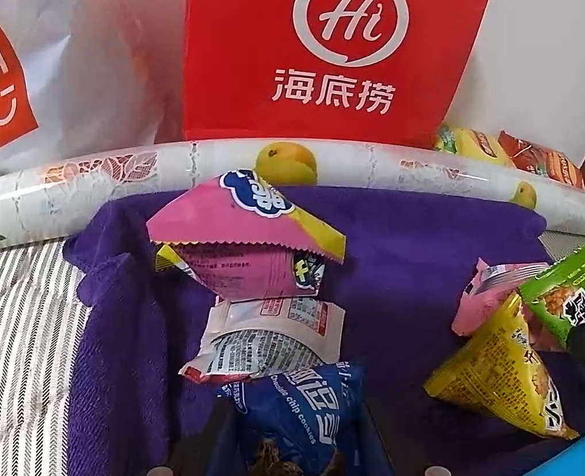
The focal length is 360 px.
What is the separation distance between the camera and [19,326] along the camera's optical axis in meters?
0.163

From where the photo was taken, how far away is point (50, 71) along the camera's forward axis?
0.168 meters

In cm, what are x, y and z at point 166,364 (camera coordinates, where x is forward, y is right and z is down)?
(14.8, -5.9, 5.6)

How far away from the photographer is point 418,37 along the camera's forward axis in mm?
234

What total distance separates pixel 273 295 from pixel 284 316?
0.46 inches

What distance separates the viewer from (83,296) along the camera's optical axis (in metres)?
0.151

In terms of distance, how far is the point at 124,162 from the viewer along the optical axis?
8.00 inches

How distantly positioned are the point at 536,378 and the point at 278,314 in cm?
13.4

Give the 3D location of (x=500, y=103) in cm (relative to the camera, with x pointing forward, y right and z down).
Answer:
(41.7, 28.7, -20.9)

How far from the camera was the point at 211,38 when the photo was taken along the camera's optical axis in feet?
0.707

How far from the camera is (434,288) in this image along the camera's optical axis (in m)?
0.231

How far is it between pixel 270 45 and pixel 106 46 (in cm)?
11.3

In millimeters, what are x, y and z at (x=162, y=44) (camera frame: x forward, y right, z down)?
(273, -114, -183)

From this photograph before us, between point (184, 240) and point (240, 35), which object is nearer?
point (184, 240)

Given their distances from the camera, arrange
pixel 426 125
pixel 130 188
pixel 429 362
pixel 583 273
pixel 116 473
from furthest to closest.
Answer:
pixel 426 125
pixel 130 188
pixel 429 362
pixel 583 273
pixel 116 473

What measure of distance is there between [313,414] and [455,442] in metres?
0.107

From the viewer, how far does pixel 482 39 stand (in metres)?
0.349

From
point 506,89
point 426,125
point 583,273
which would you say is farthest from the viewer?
point 506,89

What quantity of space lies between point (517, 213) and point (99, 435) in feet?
1.130

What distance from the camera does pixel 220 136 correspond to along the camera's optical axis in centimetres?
26.9

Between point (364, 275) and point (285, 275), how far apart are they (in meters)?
0.085

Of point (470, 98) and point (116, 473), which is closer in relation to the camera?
point (116, 473)

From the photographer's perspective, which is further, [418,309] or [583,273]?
[418,309]
